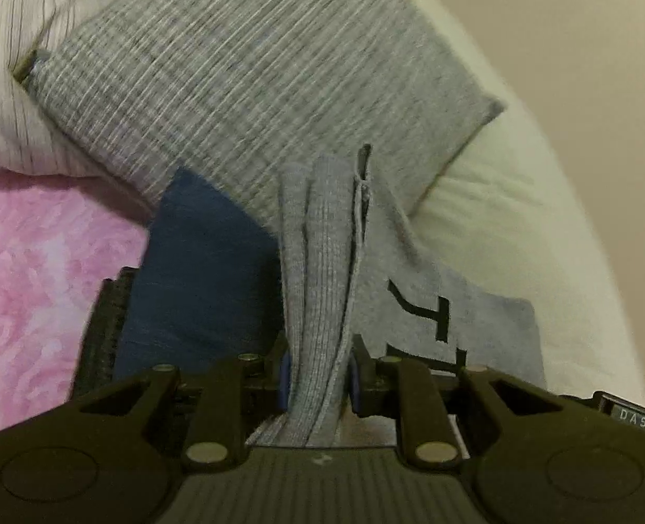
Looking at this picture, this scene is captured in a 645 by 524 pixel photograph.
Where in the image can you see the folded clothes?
(198, 275)

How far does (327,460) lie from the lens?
6.1 cm

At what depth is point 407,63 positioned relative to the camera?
34.6 cm

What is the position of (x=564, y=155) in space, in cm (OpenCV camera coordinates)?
(34.2, -14.9, 45.8)

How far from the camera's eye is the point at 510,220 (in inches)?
16.25

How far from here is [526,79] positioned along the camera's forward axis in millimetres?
496

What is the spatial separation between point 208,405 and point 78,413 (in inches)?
1.13

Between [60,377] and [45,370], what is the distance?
1.4 cm

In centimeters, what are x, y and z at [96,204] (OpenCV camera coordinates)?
(-21.7, -5.4, 32.7)

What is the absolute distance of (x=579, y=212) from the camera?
40.7cm

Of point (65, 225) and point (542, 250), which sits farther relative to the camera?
point (542, 250)

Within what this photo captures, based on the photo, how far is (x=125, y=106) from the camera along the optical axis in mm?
257

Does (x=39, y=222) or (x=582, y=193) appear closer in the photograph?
(x=39, y=222)

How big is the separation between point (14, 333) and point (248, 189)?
0.767 ft

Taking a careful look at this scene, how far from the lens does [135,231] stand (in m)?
0.345

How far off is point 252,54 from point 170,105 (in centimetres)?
7.9

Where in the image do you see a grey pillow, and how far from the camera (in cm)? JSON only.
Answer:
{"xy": [250, 71], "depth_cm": 28.7}

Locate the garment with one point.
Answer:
[318, 291]

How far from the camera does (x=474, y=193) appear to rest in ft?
1.427

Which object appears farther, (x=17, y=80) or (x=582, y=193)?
(x=582, y=193)
